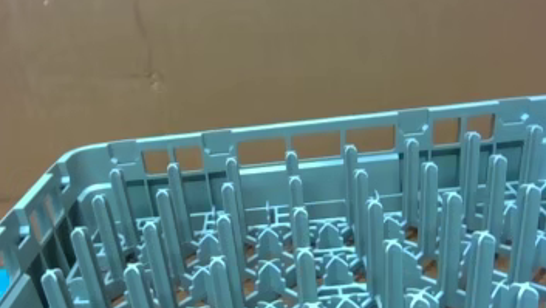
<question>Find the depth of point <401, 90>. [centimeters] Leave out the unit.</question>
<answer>60.5</answer>
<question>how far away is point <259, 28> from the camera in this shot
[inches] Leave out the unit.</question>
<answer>22.7</answer>
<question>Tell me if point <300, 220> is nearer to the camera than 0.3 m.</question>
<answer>No</answer>
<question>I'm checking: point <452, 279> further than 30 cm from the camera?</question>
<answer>Yes</answer>
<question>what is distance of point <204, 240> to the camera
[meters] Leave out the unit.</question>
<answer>0.457</answer>
